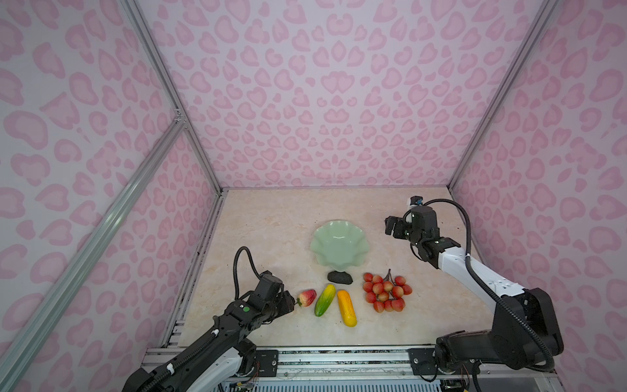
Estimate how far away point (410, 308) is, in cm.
85.9
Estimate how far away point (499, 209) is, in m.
0.960
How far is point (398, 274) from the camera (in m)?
0.933
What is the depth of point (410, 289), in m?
0.873
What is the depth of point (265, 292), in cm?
65.3
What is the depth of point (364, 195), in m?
1.205
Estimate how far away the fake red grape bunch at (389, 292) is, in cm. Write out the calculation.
Actual size ~ 17.0 cm
Opposite edges: (365, 293), (413, 290)
Size in the image = sqrt((413 - 365)**2 + (293 - 290)**2) = 48 px
Focal length ~ 240 px
Distance from the camera = focal length * actual size / size in the image = 240 * 17.0 / 48 = 85.0 cm
